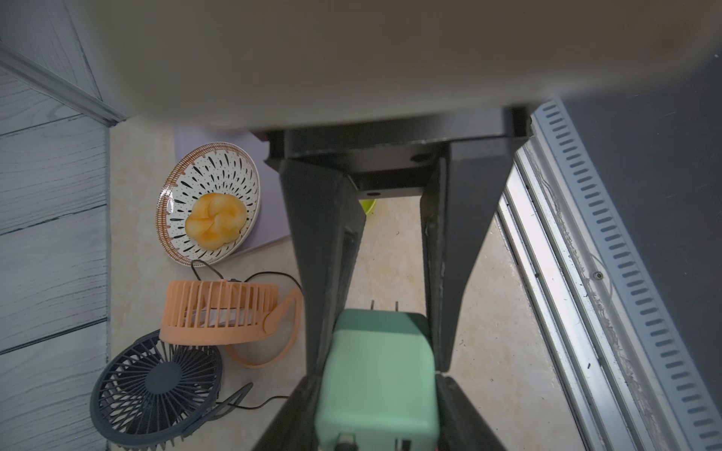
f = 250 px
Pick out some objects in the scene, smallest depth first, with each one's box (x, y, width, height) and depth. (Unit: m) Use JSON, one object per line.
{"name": "lime green object", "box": [315, 309, 124, 142], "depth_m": 0.080}
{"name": "orange desk fan", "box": [159, 279, 144, 90], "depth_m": 0.277}
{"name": "yellow bread bun", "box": [185, 193, 62, 57], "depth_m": 0.394}
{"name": "white patterned bowl", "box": [156, 142, 104, 124], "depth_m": 0.444}

